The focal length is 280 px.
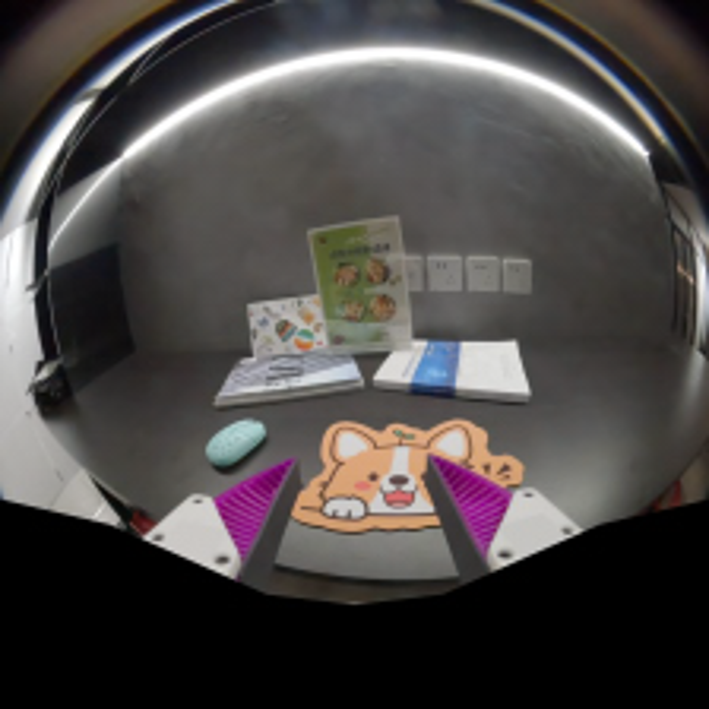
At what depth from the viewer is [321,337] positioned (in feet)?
2.388

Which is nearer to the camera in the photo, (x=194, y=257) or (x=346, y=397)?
(x=346, y=397)

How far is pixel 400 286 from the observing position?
60.8 cm

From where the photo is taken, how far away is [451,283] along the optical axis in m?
0.658

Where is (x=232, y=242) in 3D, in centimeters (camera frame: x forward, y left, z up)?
(70.1, 35.5, 32.3)

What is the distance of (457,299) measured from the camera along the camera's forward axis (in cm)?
67.2

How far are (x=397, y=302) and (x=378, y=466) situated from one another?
398 millimetres

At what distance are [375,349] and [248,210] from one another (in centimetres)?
52.5

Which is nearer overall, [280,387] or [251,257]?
[280,387]

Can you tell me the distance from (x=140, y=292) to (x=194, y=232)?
1.227ft

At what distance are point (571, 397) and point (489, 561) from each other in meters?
0.513

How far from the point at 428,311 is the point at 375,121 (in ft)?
1.781

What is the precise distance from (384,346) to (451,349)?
6.27 inches

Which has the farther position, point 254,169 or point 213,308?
point 213,308

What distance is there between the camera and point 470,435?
0.364 meters

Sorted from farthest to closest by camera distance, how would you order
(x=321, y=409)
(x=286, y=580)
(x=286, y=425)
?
(x=286, y=580), (x=321, y=409), (x=286, y=425)

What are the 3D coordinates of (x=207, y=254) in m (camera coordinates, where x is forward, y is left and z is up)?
(0.725, 0.454, 0.304)

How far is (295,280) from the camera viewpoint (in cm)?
72.0

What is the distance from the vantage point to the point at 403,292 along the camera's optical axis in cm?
61.2

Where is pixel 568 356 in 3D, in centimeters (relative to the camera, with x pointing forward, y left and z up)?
(56.7, -56.1, -0.7)

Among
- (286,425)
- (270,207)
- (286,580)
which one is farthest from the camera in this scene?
(286,580)

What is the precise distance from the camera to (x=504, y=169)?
20.43 inches

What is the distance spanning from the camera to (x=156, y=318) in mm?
838
